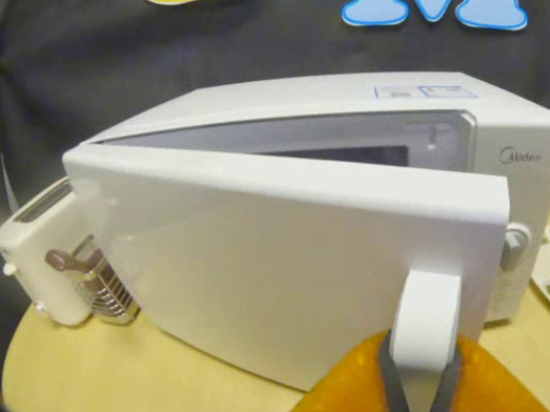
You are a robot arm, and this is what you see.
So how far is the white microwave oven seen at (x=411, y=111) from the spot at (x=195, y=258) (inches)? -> 7.2 inches
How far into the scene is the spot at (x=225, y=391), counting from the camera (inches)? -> 12.9 inches
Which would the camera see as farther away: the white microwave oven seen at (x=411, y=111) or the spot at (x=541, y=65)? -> the spot at (x=541, y=65)
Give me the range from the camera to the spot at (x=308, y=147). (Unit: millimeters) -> 244 millimeters
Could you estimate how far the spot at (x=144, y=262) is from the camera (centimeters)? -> 25.0 centimeters
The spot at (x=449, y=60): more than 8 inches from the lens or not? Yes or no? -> yes
